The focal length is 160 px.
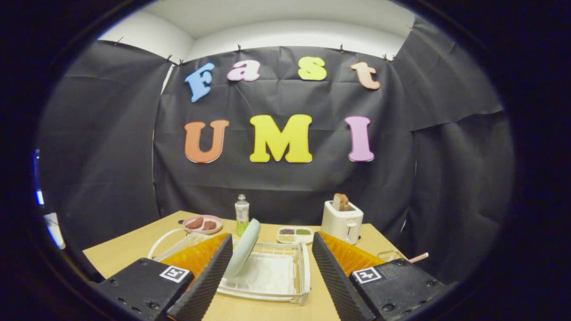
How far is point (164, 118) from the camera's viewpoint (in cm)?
86.7

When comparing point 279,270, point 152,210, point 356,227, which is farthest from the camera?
point 152,210

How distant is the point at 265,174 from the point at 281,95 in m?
0.539

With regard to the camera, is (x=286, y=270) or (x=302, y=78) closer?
(x=286, y=270)

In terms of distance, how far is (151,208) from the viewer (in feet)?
2.507

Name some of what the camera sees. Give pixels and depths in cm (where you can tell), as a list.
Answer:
- pale green plate [245,247]
- clear container [388,255]
- green-labelled bottle [242,215]: 62.0 cm
- pink-handled utensil [417,257]
- white dish rack [279,280]: 31.0 cm
- small divided tray [295,233]: 63.9 cm

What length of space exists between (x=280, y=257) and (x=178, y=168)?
34.04 inches

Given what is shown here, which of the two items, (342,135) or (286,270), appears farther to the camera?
(342,135)

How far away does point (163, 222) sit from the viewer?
592 millimetres

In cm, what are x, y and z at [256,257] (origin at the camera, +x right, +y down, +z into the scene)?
(-9.1, 35.7, 42.3)

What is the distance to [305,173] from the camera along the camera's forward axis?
0.882 meters

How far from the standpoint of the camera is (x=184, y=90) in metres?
0.907

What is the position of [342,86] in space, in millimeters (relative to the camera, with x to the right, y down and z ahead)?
(366, -552, 890)

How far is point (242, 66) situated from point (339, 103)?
2.325 ft

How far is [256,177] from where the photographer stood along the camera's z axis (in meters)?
0.886

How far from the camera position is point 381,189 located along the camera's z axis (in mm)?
858

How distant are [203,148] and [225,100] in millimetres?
369

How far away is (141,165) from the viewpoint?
0.732 m
